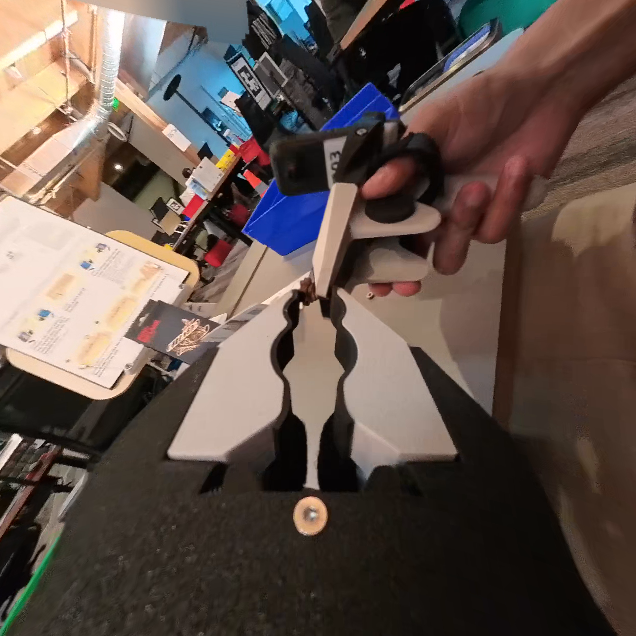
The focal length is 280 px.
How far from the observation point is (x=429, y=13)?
4.051 feet

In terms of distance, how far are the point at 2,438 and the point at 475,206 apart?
354.5 cm

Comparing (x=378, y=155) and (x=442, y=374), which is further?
(x=378, y=155)

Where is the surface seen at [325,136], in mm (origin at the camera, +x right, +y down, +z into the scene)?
(6, -146, 226)

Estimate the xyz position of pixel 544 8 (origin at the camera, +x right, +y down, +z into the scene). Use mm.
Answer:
(1248, -1707, 1571)

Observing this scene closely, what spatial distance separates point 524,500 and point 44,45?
6616 mm

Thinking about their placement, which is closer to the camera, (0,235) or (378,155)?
(378,155)

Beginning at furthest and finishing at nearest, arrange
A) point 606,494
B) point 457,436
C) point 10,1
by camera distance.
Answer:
1. point 10,1
2. point 606,494
3. point 457,436

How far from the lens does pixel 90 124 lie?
459.9cm

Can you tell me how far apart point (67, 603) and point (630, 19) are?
303 mm

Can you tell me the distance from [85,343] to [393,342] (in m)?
0.660

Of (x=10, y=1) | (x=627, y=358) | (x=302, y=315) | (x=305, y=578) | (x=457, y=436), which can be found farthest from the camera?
(x=10, y=1)

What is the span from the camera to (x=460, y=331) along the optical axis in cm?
22.7

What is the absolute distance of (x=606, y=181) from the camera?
0.875 meters

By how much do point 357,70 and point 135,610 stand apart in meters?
2.430

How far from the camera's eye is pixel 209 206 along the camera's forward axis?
9.056 feet

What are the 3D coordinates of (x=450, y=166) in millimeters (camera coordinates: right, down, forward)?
(88, -100, 187)

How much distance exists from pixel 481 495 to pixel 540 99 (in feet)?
0.744

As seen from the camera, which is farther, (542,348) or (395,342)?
(542,348)

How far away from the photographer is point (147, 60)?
4.434 meters

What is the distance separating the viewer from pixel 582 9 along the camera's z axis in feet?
0.510

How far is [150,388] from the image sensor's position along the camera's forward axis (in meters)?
1.605

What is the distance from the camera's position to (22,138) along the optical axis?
4297 millimetres
